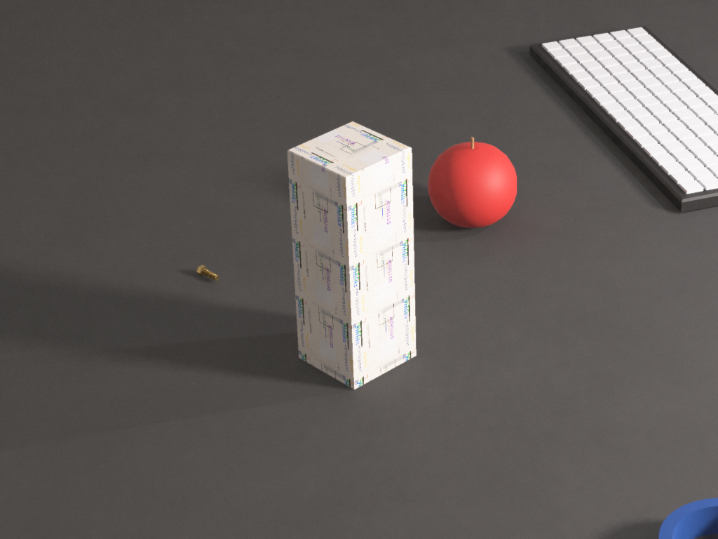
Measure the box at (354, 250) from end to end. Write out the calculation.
Real size ≈ 20.2 cm
Edges: (347, 124), (362, 384)
Size in the image = √((362 - 347)² + (384 - 124)²) = 260 px
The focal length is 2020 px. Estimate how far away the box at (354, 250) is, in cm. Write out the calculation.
Distance from the camera = focal length × real size / size in the image = 2020 × 20.2 / 260 = 156.9 cm
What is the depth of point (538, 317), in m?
1.65
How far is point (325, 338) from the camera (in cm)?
156.5
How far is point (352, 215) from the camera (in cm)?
148.7
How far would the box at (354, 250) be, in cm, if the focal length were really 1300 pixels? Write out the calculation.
Distance from the camera = focal length × real size / size in the image = 1300 × 20.2 / 260 = 101.0 cm
